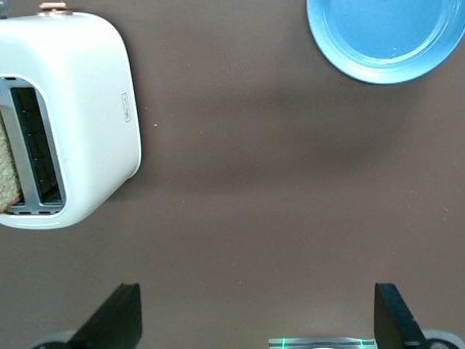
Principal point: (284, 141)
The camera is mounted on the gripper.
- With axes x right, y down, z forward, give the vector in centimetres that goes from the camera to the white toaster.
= [-22.2, -7.2, 37.5]
